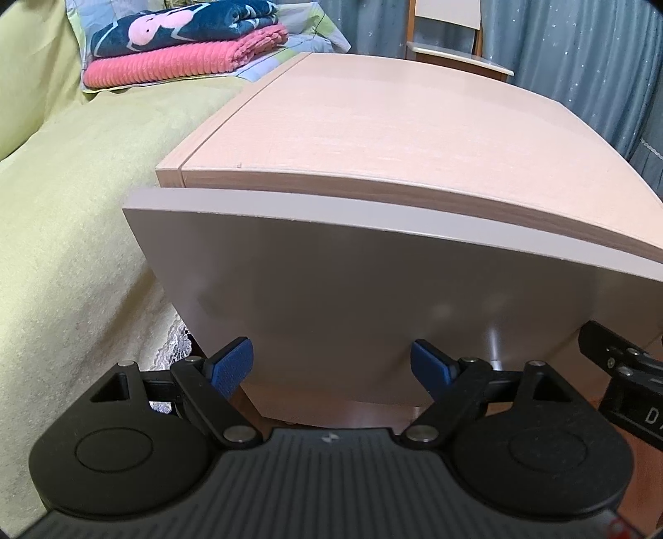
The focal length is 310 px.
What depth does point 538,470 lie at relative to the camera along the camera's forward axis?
0.042m

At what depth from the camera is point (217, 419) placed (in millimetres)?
64

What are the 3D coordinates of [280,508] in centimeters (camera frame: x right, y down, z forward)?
(-1.0, 4.0, 4.0)

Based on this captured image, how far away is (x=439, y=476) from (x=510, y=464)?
0.60 inches

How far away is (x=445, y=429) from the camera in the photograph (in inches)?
2.36

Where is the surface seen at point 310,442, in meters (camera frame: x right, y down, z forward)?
(-0.006, 0.036, 0.058)

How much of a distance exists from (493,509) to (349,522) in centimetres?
2.5

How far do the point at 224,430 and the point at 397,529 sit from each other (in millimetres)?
44

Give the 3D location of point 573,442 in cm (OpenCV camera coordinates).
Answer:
(5.2, 3.8, 4.6)

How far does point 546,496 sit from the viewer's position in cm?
3.5

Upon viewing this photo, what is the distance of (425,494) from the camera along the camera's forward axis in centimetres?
4.2

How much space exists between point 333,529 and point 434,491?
1.9 centimetres

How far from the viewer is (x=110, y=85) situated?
635 mm

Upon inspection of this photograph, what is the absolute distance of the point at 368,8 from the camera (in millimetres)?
1204

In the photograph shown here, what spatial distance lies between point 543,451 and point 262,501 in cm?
5.7

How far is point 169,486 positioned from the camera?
41 mm

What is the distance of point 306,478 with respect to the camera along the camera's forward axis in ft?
0.157
